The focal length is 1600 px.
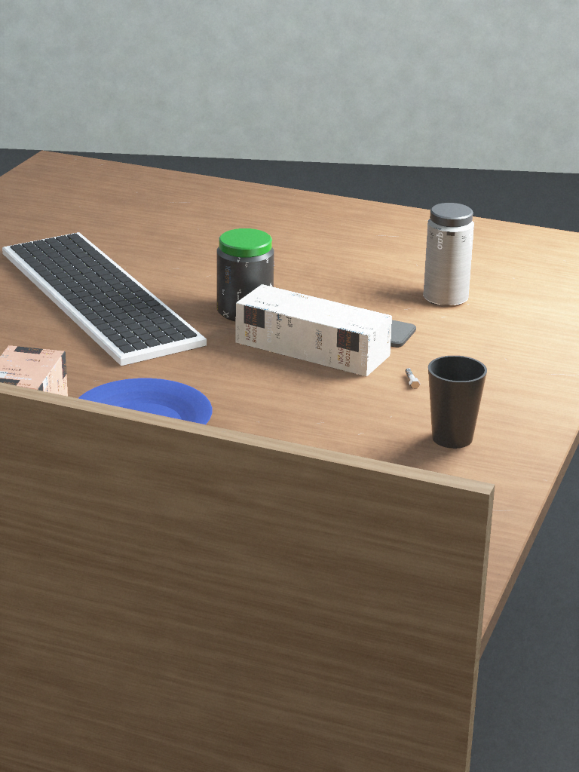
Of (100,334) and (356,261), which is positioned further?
(356,261)

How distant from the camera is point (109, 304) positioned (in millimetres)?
2297

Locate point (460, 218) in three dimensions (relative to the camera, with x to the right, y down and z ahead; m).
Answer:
(0.243, -0.239, 2.283)

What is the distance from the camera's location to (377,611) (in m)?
1.587

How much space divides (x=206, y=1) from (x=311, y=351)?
327.3 centimetres

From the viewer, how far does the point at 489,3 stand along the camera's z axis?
513.4 cm

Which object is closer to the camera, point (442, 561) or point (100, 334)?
point (442, 561)

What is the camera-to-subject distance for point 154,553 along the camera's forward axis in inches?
65.35

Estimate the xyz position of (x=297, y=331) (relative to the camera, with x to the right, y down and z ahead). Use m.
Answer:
(0.011, -0.074, 2.173)

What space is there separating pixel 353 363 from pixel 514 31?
3.281 meters

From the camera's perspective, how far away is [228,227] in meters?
2.608

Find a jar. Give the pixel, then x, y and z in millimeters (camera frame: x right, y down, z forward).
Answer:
(448,255), at (229, -188, 2304)

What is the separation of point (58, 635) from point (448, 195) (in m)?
3.607

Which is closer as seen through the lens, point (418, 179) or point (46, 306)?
point (46, 306)

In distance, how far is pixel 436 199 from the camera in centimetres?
514.0

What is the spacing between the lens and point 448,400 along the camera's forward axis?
1.945 meters

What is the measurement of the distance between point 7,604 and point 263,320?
604mm

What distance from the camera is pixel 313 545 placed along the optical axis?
158.0 centimetres
